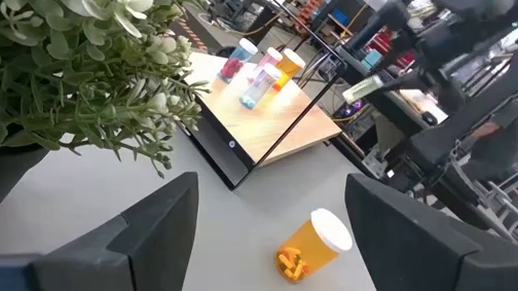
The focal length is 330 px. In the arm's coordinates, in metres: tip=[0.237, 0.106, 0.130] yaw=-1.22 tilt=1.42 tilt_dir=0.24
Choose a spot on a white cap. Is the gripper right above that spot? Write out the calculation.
White cap: at (330, 228)
Spot straight below the gripper: below the image
Gap right in the image ≈ 0.144 m
Gap up in the image ≈ 0.125 m
Image right, in the arm's axes = (cos(yaw), sin(yaw)) = (cos(-1.22), sin(-1.22)) = (0.344, -0.939)
Image up, in the arm's axes = (-sin(yaw), cos(yaw)) = (0.939, 0.344)
Move = gap right * image right + gap up * image up = 0.144 * (0.344, -0.939) + 0.125 * (0.939, 0.344) = (0.167, -0.092) m
Goal = tip + move = (0.237, 0.106) + (0.167, -0.092) = (0.404, 0.014) m
Distance to move = sqrt(0.167^2 + (-0.092)^2) = 0.191 m
Lined up (within 0.02 m)? 0.191 >= 0.02, so no
